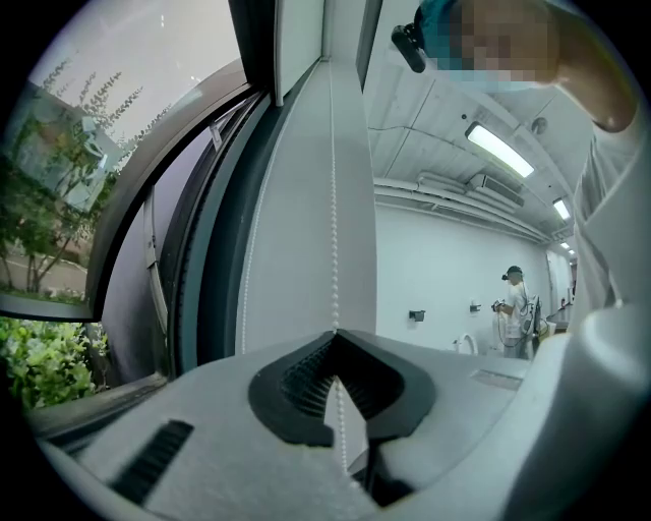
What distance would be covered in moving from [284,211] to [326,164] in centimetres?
13.8

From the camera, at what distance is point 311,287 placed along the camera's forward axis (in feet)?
0.778

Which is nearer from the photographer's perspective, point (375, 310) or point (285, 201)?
point (375, 310)

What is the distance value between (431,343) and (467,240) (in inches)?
64.86

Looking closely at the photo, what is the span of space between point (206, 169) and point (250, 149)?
9.7cm

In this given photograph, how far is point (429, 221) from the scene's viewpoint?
6.383 feet

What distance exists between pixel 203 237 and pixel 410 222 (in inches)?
87.68

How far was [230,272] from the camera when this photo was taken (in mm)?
205

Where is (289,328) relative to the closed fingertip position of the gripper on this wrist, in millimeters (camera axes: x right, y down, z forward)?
(-67, 53, 112)

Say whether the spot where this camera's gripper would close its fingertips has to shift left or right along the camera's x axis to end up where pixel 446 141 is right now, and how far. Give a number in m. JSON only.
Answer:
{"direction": "right", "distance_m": 1.249}

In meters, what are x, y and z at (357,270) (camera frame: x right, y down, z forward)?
(0.048, 0.018, 0.245)

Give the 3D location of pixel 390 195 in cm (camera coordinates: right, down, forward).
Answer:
(74.7, -76.2, 169.1)

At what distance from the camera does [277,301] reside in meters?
0.230

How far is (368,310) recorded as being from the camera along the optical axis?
231mm

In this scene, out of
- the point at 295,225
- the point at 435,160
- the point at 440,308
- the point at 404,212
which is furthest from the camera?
the point at 404,212

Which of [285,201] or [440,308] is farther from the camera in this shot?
[440,308]

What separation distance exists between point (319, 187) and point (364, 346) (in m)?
0.275

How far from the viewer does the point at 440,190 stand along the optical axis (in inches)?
60.63

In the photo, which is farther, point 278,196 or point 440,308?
point 440,308

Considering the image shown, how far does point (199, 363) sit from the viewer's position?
0.164 meters

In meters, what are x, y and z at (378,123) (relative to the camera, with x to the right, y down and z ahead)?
(0.487, -1.298, 1.140)

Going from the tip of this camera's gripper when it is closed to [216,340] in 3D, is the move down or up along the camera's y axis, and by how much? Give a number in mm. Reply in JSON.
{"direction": "down", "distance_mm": 66}

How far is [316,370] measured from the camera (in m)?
0.081

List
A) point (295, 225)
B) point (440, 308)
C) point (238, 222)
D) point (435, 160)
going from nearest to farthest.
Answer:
point (238, 222), point (295, 225), point (435, 160), point (440, 308)

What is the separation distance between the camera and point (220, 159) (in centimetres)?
20.0

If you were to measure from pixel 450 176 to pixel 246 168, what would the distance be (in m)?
2.413

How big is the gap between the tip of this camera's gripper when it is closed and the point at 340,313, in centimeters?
12.4
